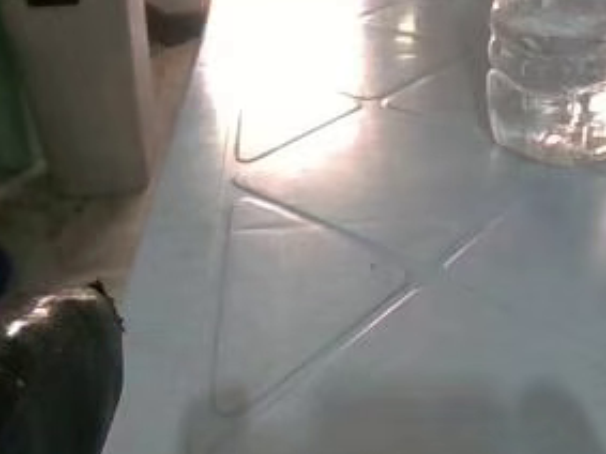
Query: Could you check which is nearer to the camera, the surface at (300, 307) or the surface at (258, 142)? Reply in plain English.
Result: Weighing the surface at (300, 307) against the surface at (258, 142) for camera distance, the nearer is the surface at (300, 307).
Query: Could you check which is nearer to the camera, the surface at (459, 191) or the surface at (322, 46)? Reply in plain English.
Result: Weighing the surface at (459, 191) against the surface at (322, 46) for camera distance, the nearer is the surface at (459, 191).
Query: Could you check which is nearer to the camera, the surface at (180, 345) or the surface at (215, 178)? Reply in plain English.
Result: Weighing the surface at (180, 345) against the surface at (215, 178) for camera distance, the nearer is the surface at (180, 345).
